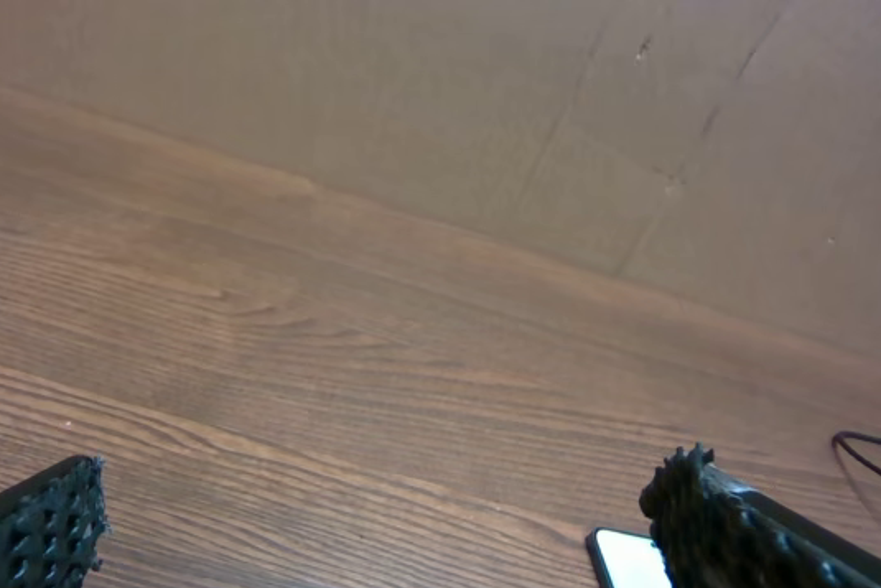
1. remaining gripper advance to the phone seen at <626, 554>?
12.8 cm
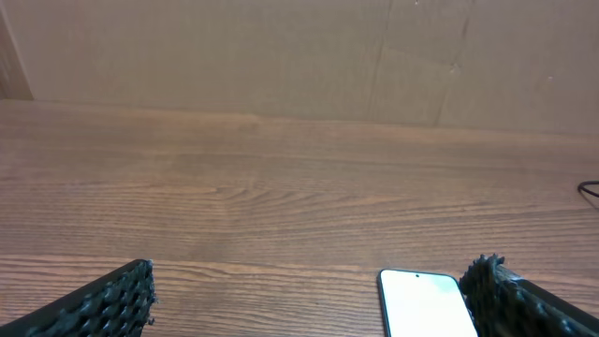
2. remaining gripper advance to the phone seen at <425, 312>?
11.0 cm
